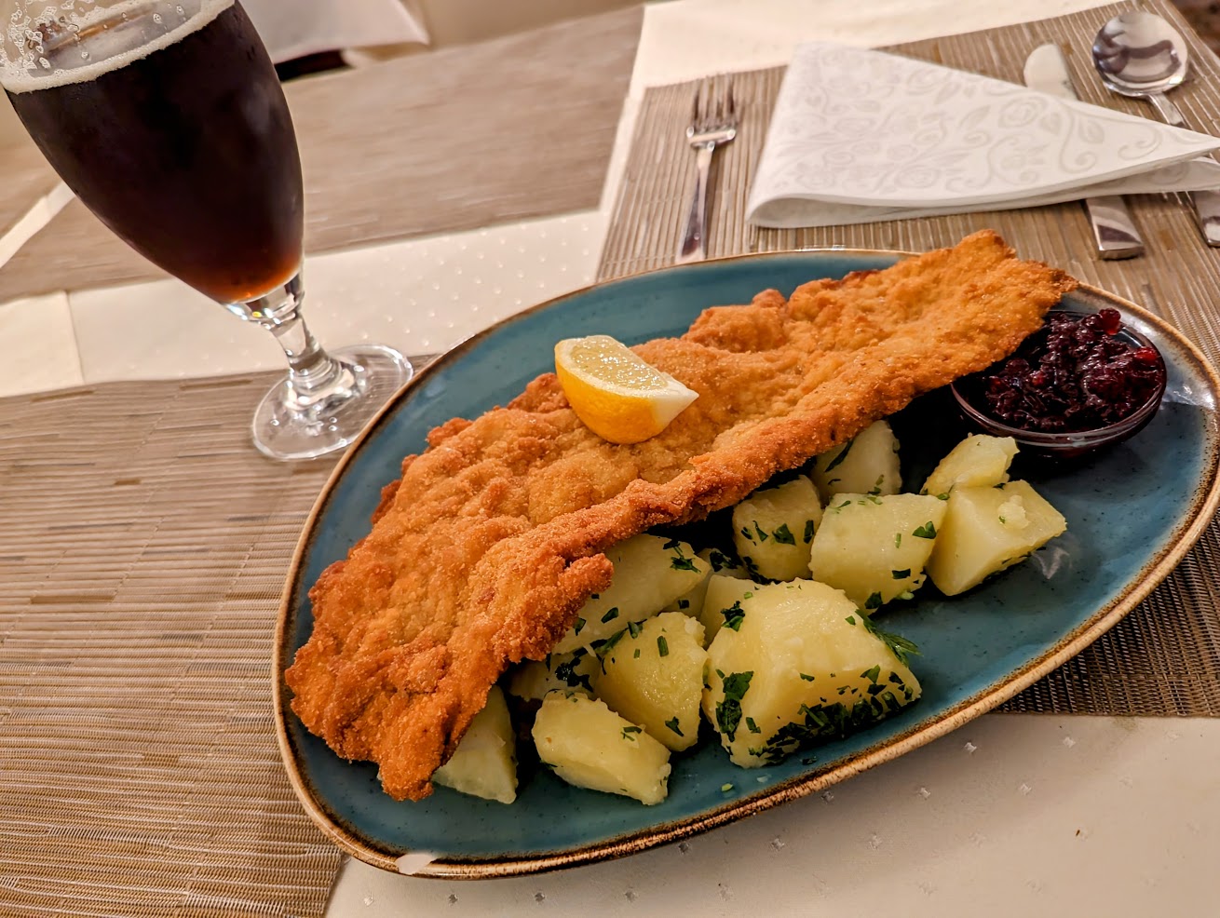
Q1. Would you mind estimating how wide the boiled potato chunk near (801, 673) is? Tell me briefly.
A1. About 4.8 cm, judging by the image.

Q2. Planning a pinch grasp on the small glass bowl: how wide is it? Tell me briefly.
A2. Around 6.5 cm, I'd say.

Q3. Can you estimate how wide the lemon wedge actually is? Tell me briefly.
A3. Looks like 3.2 cm.

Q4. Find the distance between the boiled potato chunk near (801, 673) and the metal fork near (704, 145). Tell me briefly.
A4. Approximately 36.7 cm.

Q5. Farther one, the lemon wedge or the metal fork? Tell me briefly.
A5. The metal fork.

